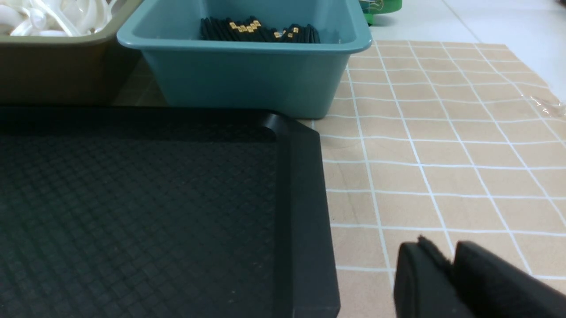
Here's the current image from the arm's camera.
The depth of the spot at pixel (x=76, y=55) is 0.353 meters.
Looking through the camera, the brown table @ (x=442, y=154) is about 0.375 meters away.
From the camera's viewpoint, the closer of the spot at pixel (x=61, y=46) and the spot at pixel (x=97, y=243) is the spot at pixel (x=97, y=243).
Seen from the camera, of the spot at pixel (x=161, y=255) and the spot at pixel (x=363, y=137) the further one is the spot at pixel (x=363, y=137).
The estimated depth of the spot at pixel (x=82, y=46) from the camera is 0.345 meters.
